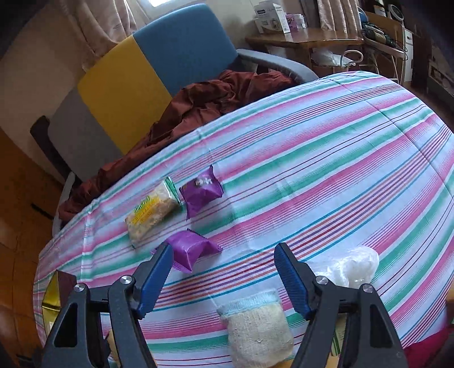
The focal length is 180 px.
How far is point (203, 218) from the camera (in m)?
0.22
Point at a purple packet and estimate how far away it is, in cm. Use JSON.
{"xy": [202, 189], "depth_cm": 20.1}
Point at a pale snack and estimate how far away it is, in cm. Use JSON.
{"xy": [163, 198], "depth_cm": 23.4}
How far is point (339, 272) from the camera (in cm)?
10.1
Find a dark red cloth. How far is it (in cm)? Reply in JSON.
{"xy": [199, 104], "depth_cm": 43.5}
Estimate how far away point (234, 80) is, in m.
0.44
